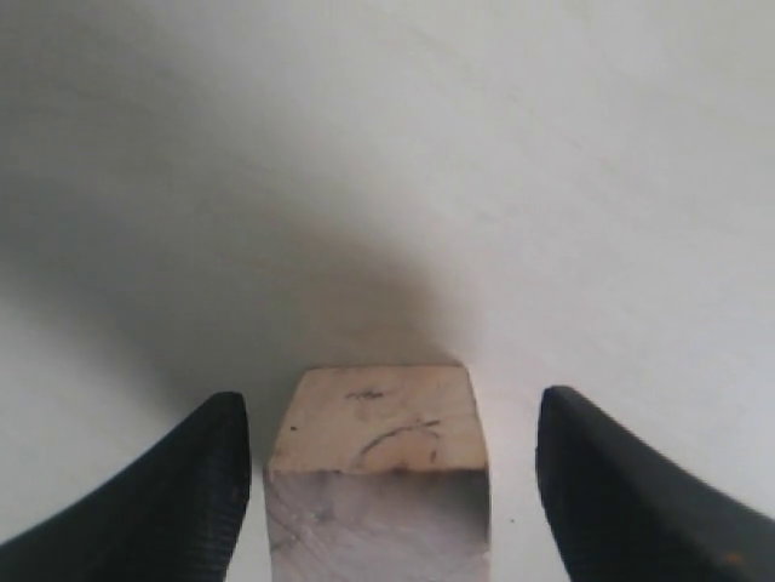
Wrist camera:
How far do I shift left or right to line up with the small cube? 0.3 centimetres to the left.
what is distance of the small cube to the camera Roughly 10.6 centimetres.
